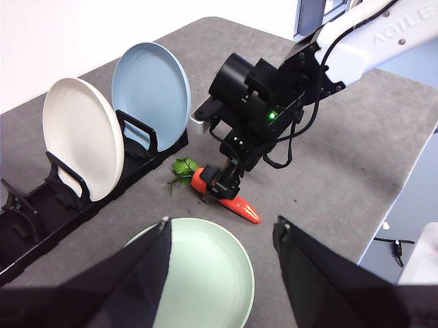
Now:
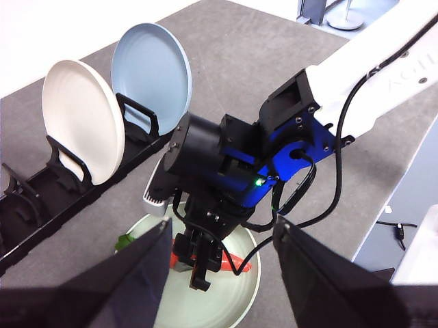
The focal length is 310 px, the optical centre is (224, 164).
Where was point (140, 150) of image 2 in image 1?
[139, 166]
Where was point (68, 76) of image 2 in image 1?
[69, 93]
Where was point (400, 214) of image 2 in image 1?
[397, 231]
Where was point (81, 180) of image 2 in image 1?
[79, 196]
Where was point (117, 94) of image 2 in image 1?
[117, 111]
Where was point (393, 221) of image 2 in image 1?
[391, 237]
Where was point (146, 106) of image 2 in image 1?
[146, 122]
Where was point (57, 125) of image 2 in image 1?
[57, 141]
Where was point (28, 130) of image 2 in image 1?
[27, 146]
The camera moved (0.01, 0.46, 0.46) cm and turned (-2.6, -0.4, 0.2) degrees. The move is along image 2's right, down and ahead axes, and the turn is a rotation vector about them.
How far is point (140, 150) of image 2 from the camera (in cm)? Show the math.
In image 1: (139, 166)
Lens distortion: small
With the camera's turn undone = (139, 166) rotated by (2.6, 0.4, -0.2) degrees = (141, 152)
Disparity in y = 152 − 150 = 2 px, too small to triangulate
Estimated depth ≈ 56.5 cm
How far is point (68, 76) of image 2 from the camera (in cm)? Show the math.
In image 1: (69, 93)
Lens distortion: small
With the camera's turn undone = (69, 93) rotated by (2.6, 0.4, -0.2) degrees = (70, 79)
Disparity in y = 79 − 76 = 3 px, too small to triangulate
Estimated depth ≈ 49.8 cm
